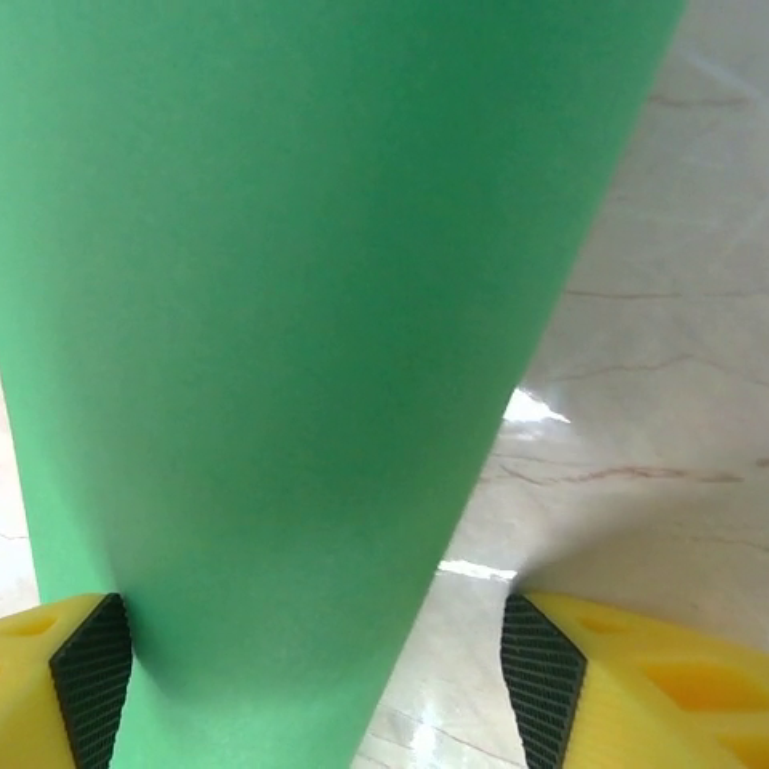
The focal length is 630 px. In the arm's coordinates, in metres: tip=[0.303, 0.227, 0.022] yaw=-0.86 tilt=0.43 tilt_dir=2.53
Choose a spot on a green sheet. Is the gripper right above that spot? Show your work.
Green sheet: at (273, 233)
Spot straight below the gripper: (331, 595)
Gap right in the image ≈ -0.007 m
Gap up in the image ≈ 0.056 m
Image right, in the arm's axes = (cos(yaw), sin(yaw)) = (cos(-0.86), sin(-0.86)) = (0.652, -0.758)
Image up, in the arm's axes = (-sin(yaw), cos(yaw)) = (0.758, 0.652)
Move = gap right × image right + gap up × image up = -0.007 × (0.652, -0.758) + 0.056 × (0.758, 0.652) = (0.038, 0.042) m
New position = tip + move = (0.303, 0.227) + (0.038, 0.042) = (0.341, 0.269) m
Length of the move = √(0.038² + 0.042²) = 0.057 m
Lined up (within 0.02 m)? 0.057 ≥ 0.02, so no
